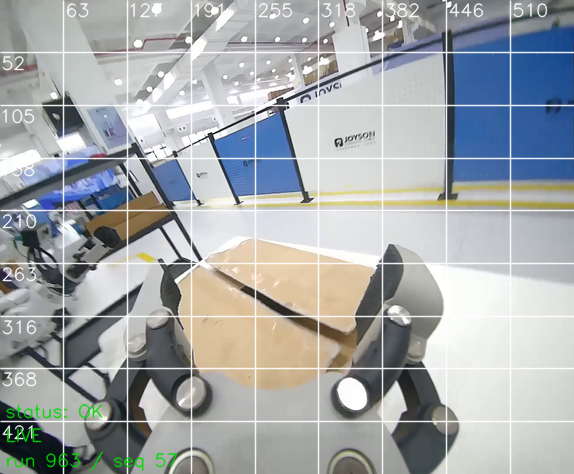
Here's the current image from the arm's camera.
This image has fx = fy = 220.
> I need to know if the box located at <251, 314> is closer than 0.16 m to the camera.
No
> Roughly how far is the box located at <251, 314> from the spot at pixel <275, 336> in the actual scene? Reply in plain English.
The vector from the box located at <251, 314> to the spot at pixel <275, 336> has a length of 0.05 m.
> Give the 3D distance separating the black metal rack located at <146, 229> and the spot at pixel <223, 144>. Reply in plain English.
The estimated distance from the spot at pixel <223, 144> to the black metal rack located at <146, 229> is 2.47 m.
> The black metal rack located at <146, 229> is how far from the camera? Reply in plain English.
The z-distance from the camera to the black metal rack located at <146, 229> is 1.00 m.
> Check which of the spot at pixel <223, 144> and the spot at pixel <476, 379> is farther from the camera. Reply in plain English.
Comparing the spot at pixel <476, 379> and the spot at pixel <223, 144>, the more distant object is the spot at pixel <223, 144>.
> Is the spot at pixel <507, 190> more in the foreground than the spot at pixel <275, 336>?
No
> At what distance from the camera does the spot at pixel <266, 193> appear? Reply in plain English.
The distance from the camera to the spot at pixel <266, 193> is 3.17 m.
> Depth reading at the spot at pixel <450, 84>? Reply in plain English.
The spot at pixel <450, 84> appears at a camera distance of 1.40 m.
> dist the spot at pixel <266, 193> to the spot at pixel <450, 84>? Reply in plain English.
A straight line from the spot at pixel <266, 193> to the spot at pixel <450, 84> would be 2.30 m long.
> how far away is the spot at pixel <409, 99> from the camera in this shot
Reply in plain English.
The depth of the spot at pixel <409, 99> is 1.61 m.
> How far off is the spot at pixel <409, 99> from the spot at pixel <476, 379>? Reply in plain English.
The distance of the spot at pixel <476, 379> from the spot at pixel <409, 99> is about 2.01 m.
